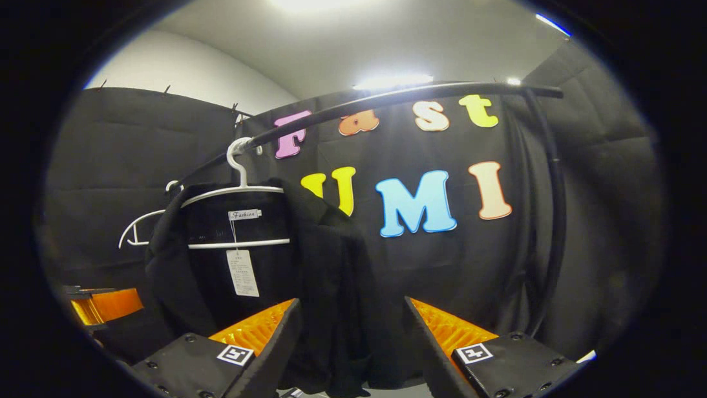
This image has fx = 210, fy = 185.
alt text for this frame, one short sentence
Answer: A fisheye view of a dark garment on a hanger, with colorful letters on a black curtain behind it.
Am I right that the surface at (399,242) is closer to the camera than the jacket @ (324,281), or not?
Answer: No.
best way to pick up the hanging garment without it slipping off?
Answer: Grip the hanger by its hook or neck and lift it off the rail.
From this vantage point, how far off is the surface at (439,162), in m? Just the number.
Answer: 0.922
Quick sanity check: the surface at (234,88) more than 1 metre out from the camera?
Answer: Yes.
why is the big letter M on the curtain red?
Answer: It isn't, the M is blue.
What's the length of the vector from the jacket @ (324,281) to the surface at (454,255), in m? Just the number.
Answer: 0.739
